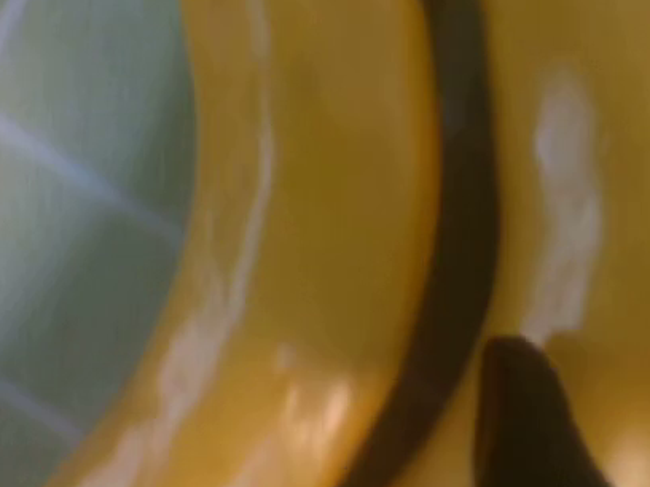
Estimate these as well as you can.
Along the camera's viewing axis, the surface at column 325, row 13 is 13 centimetres out.
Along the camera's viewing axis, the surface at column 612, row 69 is 13 centimetres out.
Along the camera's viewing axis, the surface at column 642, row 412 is 14 centimetres out.
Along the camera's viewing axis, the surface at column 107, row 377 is 18 centimetres out.
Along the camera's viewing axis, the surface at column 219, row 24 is 14 centimetres out.
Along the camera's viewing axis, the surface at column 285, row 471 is 14 centimetres out.
